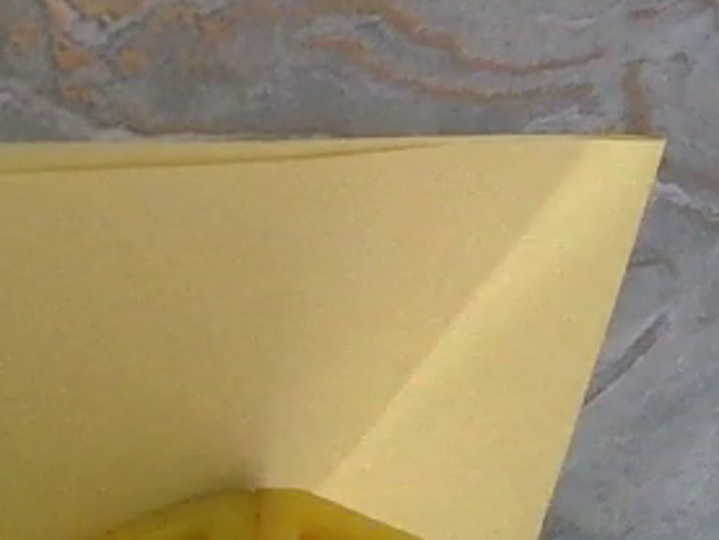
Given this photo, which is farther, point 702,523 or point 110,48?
point 702,523

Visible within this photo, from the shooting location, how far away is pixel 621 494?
17.1 centimetres

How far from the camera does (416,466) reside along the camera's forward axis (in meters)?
0.11

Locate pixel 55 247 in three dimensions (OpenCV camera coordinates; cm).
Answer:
(-1.9, -0.1, 6.3)

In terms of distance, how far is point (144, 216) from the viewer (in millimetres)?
68

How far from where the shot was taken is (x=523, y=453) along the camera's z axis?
0.13m

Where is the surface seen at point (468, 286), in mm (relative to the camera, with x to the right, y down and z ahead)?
(11, 1, 104)

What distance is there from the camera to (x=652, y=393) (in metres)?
0.16

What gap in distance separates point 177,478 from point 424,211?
0.102ft

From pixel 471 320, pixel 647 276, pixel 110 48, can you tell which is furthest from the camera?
pixel 647 276

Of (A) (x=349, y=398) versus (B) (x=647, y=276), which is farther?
(B) (x=647, y=276)

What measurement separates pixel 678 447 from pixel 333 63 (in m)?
0.13

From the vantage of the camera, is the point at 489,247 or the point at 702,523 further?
the point at 702,523

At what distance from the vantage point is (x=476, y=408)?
0.12 metres

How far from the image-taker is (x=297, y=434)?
0.09m

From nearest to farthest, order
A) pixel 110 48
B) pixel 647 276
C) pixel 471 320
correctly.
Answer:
pixel 110 48 → pixel 471 320 → pixel 647 276

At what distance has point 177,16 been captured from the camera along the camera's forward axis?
0.06 meters

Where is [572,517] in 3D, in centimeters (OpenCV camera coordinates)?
(3.1, 3.6, 15.9)

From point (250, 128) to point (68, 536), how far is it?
34mm

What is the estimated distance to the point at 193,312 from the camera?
7.6cm

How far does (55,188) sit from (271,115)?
0.02 m

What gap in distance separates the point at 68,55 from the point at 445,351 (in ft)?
0.19
